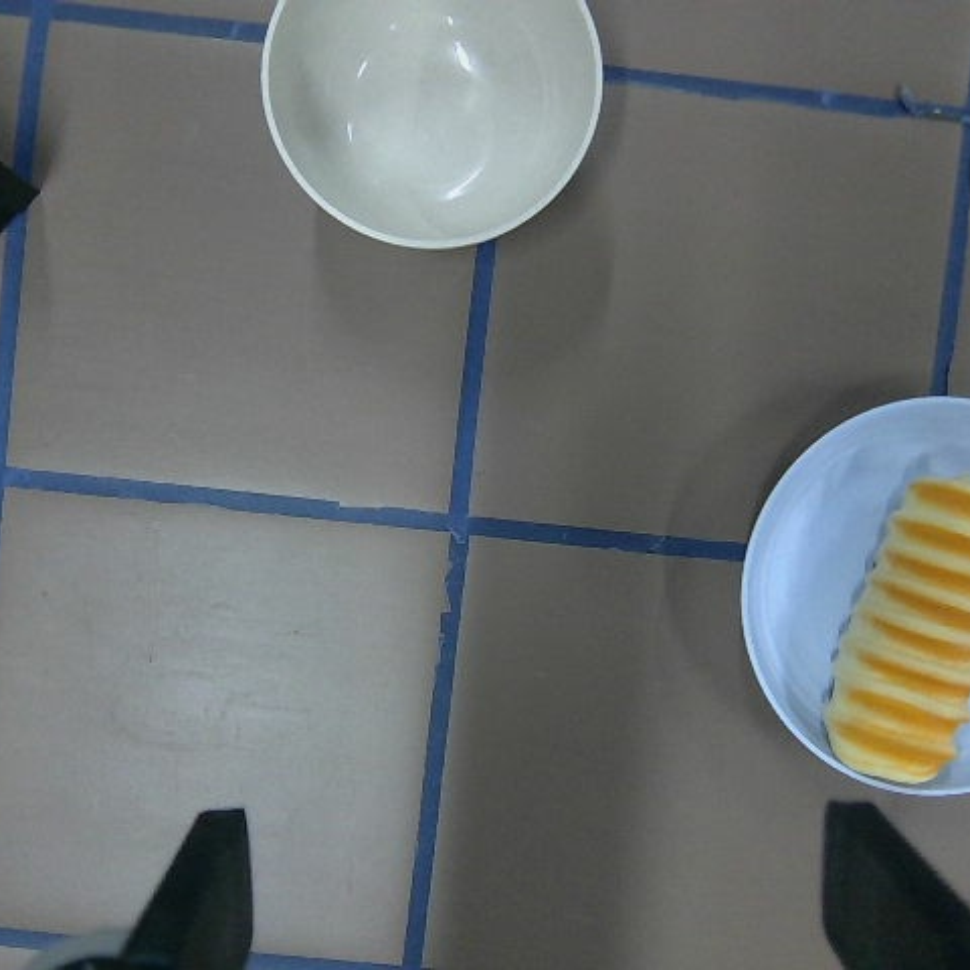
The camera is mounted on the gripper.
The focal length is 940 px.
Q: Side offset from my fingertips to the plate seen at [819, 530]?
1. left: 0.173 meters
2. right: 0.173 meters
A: 2
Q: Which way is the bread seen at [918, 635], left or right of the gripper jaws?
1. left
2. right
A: 2
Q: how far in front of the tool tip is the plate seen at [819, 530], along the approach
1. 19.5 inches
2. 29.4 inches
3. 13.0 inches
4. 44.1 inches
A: 3
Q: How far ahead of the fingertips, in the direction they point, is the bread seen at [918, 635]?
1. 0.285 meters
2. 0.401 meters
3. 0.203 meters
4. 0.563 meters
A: 1
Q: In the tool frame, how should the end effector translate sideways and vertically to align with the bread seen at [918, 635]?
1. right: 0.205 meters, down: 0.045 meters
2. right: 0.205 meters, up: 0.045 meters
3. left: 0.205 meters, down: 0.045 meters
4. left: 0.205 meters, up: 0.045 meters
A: 1
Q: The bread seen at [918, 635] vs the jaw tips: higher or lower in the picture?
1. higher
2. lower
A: 1
